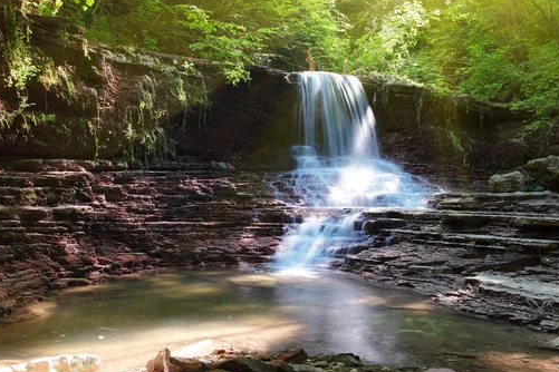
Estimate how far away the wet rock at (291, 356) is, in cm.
368.9
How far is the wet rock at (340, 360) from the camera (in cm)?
375.2
